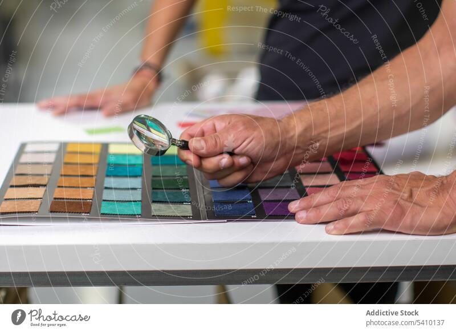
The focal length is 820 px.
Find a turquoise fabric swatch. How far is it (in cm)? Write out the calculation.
Position in the image: (121, 208)
Endpoints: (101, 207), (140, 208)
Size in pixels = sqrt((140 - 101)^2 + (208 - 207)^2) = 39 px
Physical size: about 5.5 cm
Depth = focal length * physical size / size in pixels = 820 * 5.5 / 39 = 115.6 cm
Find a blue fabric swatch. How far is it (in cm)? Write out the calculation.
Position in the image: (233, 209)
Endpoints: (214, 209), (254, 209)
Size in pixels = 254 - 214 = 40 px
Physical size: about 5.8 cm
Depth = focal length * physical size / size in pixels = 820 * 5.8 / 40 = 118.9 cm
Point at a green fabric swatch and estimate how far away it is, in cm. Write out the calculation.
Position in the image: (171, 210)
Endpoints: (152, 209), (191, 211)
Size in pixels = sqrt((191 - 152)^2 + (211 - 209)^2) = 39 px
Physical size: about 5.5 cm
Depth = focal length * physical size / size in pixels = 820 * 5.5 / 39 = 115.6 cm
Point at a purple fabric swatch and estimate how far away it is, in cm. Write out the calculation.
Position in the image: (278, 194)
Endpoints: (259, 193), (298, 194)
Size in pixels = sqrt((298 - 259)^2 + (194 - 193)^2) = 39 px
Physical size: about 5.8 cm
Depth = focal length * physical size / size in pixels = 820 * 5.8 / 39 = 121.9 cm
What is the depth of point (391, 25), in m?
1.55
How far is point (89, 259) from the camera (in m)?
1.06
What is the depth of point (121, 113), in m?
1.54
